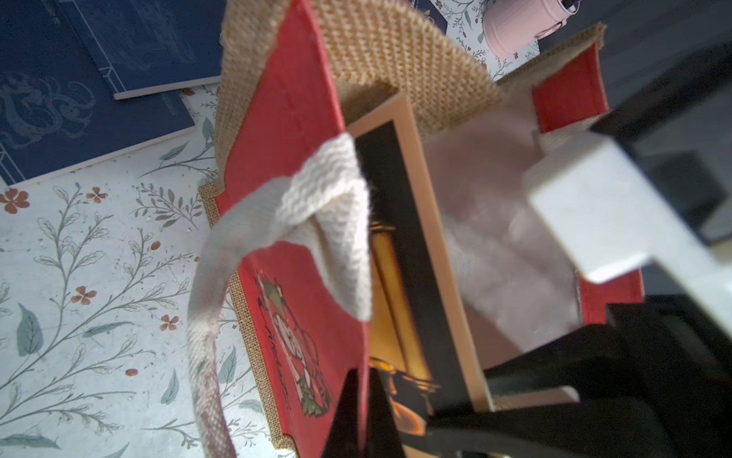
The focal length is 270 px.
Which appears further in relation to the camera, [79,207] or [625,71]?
[625,71]

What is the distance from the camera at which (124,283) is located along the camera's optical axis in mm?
220

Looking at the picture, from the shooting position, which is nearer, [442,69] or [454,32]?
[442,69]

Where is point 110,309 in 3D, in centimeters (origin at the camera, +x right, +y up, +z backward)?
(-20.9, -6.2, -21.4)

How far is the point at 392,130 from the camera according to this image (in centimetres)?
7.5

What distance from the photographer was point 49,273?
19.8 cm

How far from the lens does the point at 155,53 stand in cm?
22.7

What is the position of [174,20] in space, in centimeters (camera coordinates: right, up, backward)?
(-17.3, 17.6, -23.8)

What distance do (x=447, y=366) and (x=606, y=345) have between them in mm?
55

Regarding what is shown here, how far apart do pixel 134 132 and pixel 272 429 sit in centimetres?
28.8

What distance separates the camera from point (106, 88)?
21.6 centimetres

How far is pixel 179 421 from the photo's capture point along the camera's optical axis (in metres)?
0.231

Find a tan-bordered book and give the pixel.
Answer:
[395,255]

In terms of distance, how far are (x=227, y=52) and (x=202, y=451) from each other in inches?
12.01

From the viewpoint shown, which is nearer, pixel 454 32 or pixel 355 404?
pixel 355 404

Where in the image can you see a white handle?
(330,223)

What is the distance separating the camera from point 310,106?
0.066m

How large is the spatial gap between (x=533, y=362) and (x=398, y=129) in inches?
3.80

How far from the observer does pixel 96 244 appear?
0.698 ft
